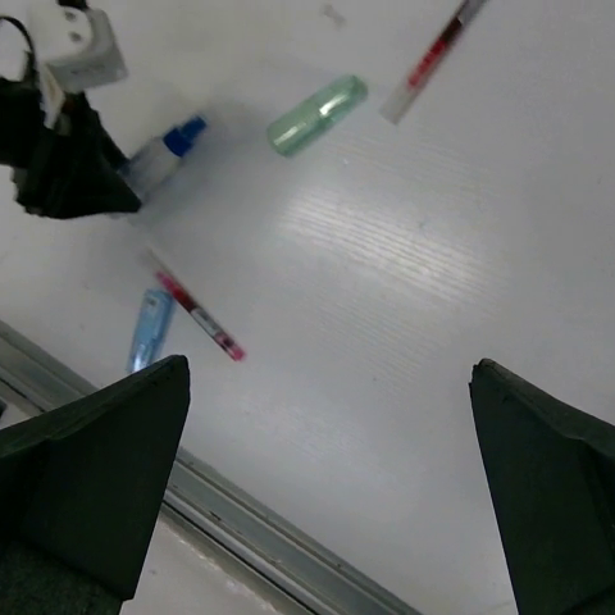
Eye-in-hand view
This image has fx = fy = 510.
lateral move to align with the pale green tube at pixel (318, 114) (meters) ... 0.020 to the left
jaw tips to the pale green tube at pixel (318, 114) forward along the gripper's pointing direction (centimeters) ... 28.7
